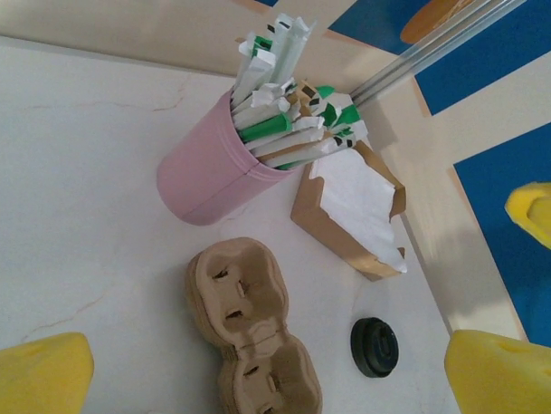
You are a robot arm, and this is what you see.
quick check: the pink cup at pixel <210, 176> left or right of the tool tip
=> Left for the pink cup at pixel <210, 176>.
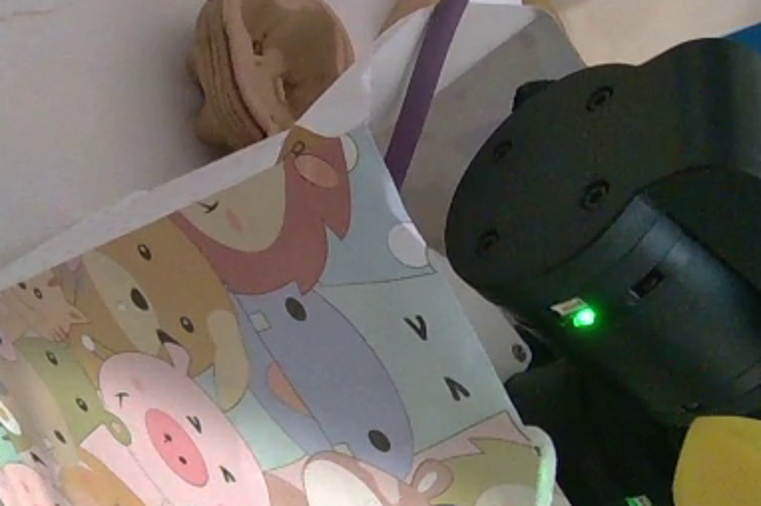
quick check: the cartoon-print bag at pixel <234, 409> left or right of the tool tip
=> Left for the cartoon-print bag at pixel <234, 409>.
